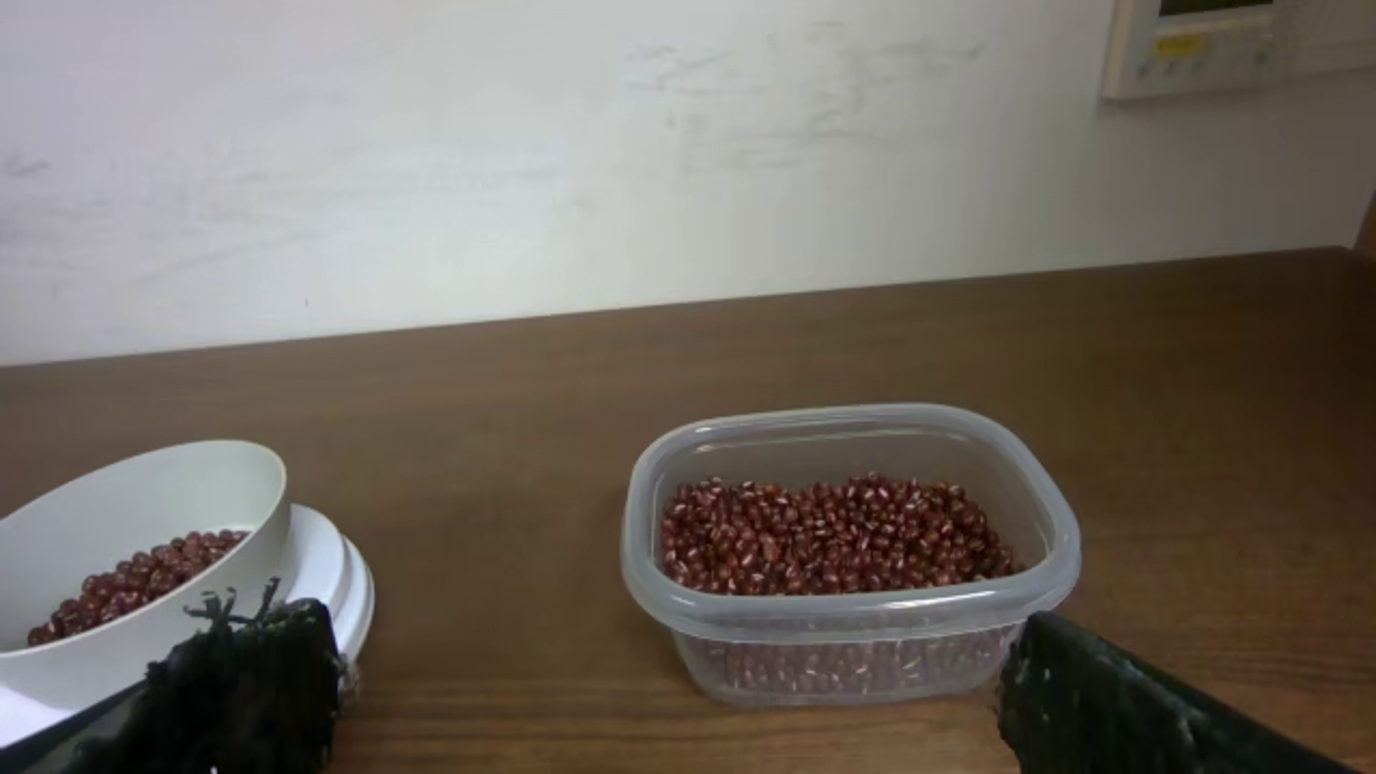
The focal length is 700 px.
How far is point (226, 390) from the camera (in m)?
0.565
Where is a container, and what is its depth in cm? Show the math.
Pixel: (886, 646)
Edges: (624, 567), (1077, 542)
Size in pixels = sqrt((1077 - 624)**2 + (567 - 542)**2) = 454 px
Actual size ~ 15.4 cm
Depth = focal length * actual size / size in pixels = 700 * 15.4 / 454 = 23.7 cm
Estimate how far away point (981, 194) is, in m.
0.584
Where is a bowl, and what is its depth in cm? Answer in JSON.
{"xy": [207, 484], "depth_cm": 32.3}
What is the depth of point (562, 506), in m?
0.394
